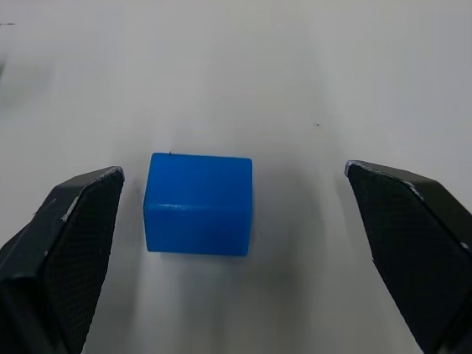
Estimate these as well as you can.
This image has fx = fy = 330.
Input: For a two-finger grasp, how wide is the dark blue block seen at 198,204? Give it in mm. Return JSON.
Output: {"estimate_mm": 29}
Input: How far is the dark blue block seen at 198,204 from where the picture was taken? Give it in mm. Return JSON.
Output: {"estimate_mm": 86}
